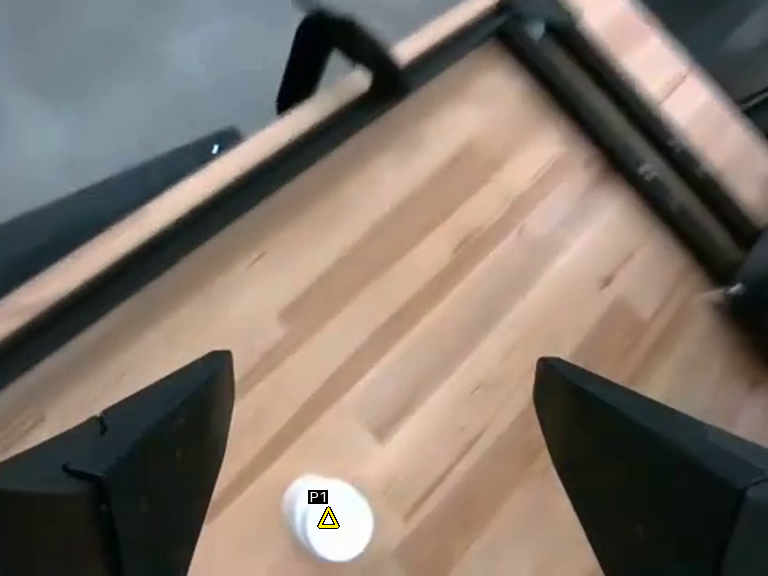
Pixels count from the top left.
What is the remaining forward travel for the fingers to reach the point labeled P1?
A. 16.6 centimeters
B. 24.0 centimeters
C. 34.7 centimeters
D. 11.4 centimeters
D.

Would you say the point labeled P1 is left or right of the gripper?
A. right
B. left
B.

